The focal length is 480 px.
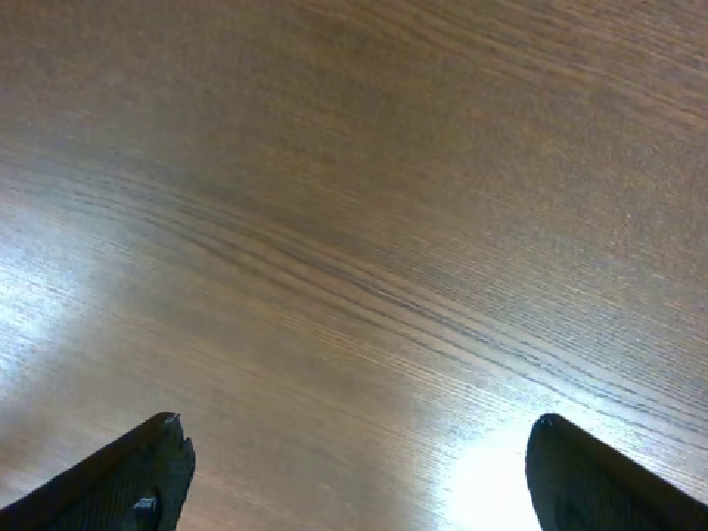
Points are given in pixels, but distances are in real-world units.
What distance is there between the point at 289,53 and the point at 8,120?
0.643 ft

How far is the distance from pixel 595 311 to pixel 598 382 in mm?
48

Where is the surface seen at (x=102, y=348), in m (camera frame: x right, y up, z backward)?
(-0.182, -0.060, -0.346)

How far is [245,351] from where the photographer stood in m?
0.331

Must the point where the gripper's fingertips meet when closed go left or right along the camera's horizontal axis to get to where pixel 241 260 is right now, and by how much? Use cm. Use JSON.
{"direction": "left", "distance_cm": 7.4}

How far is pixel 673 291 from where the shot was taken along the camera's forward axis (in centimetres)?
28.3

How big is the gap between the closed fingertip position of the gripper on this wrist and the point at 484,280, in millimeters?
219

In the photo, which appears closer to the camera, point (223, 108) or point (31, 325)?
point (223, 108)

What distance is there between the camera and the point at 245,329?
0.327 meters

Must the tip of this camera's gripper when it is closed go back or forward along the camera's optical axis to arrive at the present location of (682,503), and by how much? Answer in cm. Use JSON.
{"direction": "back", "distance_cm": 3.5}

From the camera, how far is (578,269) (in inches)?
11.30

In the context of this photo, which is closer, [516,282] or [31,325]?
[516,282]

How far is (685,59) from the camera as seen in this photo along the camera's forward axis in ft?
0.833

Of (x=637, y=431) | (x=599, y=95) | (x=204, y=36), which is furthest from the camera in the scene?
(x=637, y=431)

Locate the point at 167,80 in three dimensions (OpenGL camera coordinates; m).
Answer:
(-0.115, 0.114, -0.294)

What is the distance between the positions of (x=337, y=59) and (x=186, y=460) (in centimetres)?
24.2

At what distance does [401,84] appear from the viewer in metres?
0.276

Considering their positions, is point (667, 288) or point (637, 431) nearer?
point (667, 288)

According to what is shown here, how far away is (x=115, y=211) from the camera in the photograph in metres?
0.319

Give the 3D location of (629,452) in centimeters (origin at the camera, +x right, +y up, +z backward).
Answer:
(18.0, -12.2, -31.0)

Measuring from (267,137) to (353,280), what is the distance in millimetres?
104

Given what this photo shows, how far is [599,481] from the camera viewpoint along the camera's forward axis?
0.228ft

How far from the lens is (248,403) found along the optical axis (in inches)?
13.39

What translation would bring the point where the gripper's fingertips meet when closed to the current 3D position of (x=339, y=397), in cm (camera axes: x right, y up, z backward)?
(-1.0, -5.6, -23.4)

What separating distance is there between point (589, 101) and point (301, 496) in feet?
1.067

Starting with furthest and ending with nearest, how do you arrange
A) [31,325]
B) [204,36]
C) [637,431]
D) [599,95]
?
1. [31,325]
2. [637,431]
3. [204,36]
4. [599,95]

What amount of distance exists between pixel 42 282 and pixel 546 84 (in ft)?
1.170
